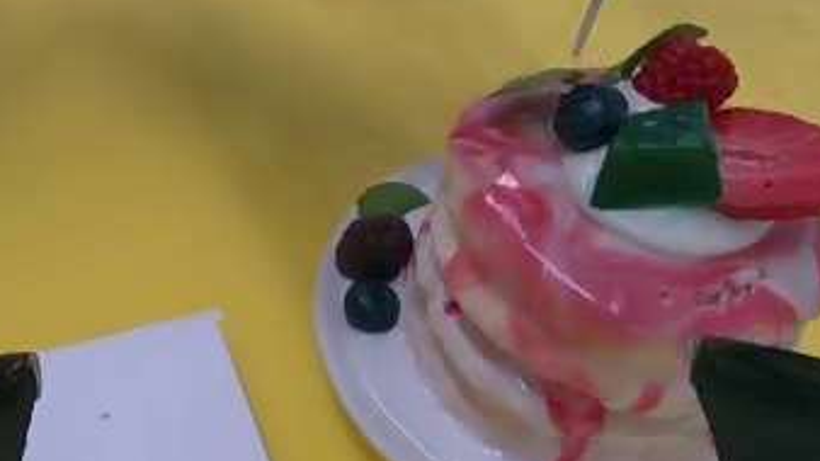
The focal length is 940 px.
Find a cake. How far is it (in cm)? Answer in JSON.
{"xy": [619, 219], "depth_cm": 17.6}
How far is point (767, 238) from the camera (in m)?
0.174
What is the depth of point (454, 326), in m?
0.209
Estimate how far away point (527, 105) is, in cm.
19.7
